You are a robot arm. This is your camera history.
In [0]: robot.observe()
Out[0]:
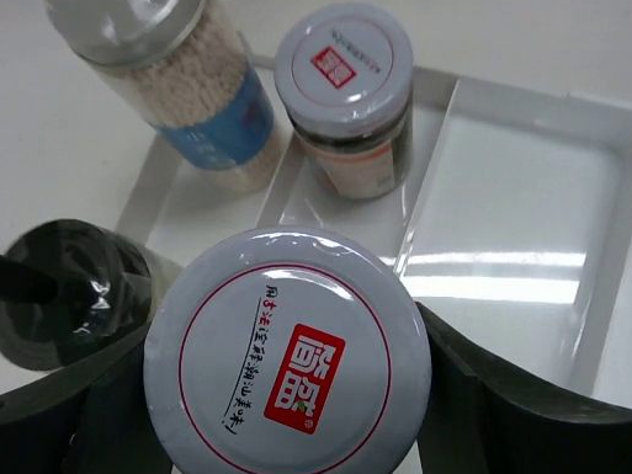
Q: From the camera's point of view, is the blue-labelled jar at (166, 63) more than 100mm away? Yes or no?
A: yes
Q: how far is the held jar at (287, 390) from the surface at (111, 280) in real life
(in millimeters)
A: The straight-line distance between the surface at (111, 280) and the held jar at (287, 390) is 120mm.
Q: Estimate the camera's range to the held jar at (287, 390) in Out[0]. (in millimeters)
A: Looking through the camera, the held jar at (287, 390) in Out[0] is about 95mm away.
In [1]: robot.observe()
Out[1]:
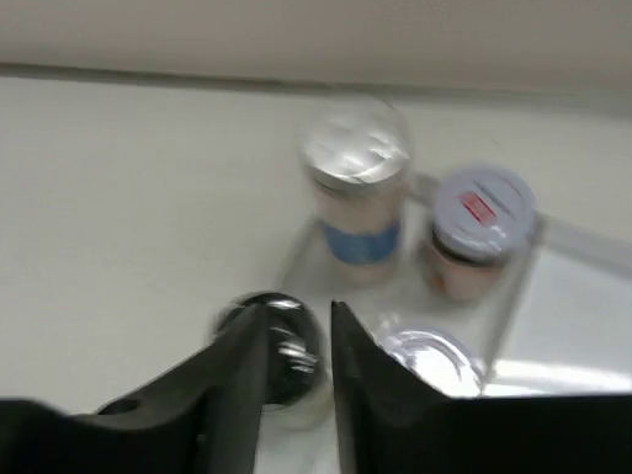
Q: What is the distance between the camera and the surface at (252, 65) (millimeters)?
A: The surface at (252, 65) has a depth from the camera of 489mm.
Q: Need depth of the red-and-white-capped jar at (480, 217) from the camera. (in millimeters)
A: Looking through the camera, the red-and-white-capped jar at (480, 217) is about 275mm away.
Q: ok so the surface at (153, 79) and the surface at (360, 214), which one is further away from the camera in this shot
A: Of the surface at (153, 79) and the surface at (360, 214), the one with the larger depth is the surface at (153, 79).
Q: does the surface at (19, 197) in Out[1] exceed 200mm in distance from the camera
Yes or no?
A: yes
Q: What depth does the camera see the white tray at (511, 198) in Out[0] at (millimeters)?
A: The scene depth at the white tray at (511, 198) in Out[0] is 277mm.
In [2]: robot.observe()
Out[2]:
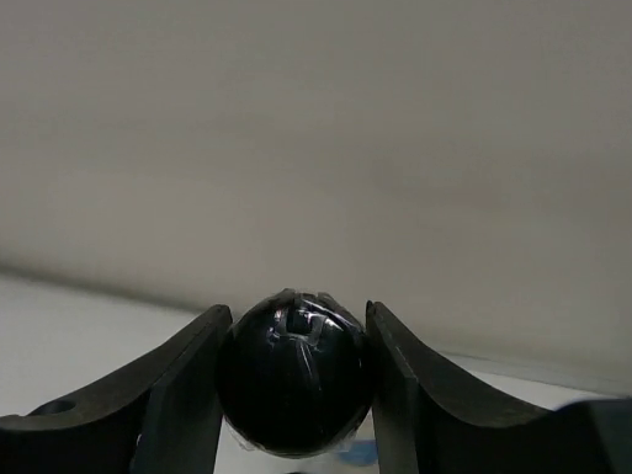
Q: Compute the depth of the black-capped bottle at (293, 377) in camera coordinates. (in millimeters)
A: From the viewpoint of this photo, the black-capped bottle at (293, 377) is 123mm away.
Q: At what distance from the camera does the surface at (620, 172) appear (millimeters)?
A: The image puts the surface at (620, 172) at a depth of 465mm.
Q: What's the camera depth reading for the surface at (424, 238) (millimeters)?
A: From where the picture was taken, the surface at (424, 238) is about 558mm away.
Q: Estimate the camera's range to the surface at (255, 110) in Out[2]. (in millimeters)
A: Along the camera's viewing axis, the surface at (255, 110) in Out[2] is 511mm out.
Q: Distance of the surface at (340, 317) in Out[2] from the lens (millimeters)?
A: The scene depth at the surface at (340, 317) in Out[2] is 133mm.
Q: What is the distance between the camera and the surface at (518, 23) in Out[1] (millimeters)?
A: The depth of the surface at (518, 23) in Out[1] is 392mm.
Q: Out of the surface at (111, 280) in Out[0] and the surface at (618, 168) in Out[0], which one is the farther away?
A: From the camera's viewpoint, the farther of the surface at (111, 280) in Out[0] and the surface at (618, 168) in Out[0] is the surface at (618, 168) in Out[0].
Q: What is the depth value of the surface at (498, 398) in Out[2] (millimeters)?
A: The surface at (498, 398) in Out[2] lies at roughly 76mm from the camera.
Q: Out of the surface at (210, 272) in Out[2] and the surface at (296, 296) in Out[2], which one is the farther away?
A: Looking at the surface at (210, 272) in Out[2] and the surface at (296, 296) in Out[2], the one further back is the surface at (210, 272) in Out[2].
